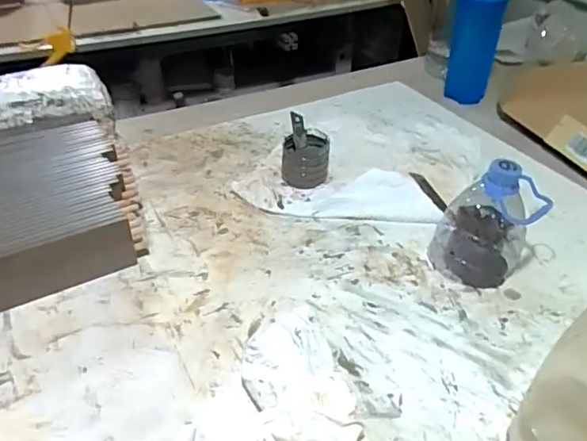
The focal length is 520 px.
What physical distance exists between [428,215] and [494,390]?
243 millimetres

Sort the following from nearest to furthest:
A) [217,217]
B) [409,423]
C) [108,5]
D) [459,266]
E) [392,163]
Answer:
[409,423]
[459,266]
[217,217]
[392,163]
[108,5]

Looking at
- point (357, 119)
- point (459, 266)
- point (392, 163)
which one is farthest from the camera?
point (357, 119)

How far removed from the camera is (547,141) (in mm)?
765

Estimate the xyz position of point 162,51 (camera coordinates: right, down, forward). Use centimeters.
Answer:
(-45.1, -58.1, 178.5)

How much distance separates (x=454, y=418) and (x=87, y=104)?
67.3cm

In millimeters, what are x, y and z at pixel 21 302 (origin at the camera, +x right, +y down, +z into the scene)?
(-288, 87, 549)

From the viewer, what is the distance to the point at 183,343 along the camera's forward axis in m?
0.505

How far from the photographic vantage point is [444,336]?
0.513 metres

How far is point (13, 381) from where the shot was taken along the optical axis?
0.473 meters

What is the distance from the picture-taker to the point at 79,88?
0.807 meters

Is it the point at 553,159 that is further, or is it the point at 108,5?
the point at 108,5

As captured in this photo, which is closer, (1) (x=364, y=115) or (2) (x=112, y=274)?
(2) (x=112, y=274)

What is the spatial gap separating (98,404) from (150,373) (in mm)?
50

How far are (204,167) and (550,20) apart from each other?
2.138ft

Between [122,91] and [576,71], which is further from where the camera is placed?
[122,91]

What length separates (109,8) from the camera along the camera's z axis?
1.729 meters

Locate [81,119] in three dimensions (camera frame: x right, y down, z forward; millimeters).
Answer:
(-315, -150, 768)

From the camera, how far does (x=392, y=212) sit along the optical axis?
0.656m

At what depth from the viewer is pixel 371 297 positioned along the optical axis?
0.555 meters

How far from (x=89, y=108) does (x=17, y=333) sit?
397mm

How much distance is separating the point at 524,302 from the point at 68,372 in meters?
0.462

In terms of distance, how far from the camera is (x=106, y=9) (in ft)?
5.671
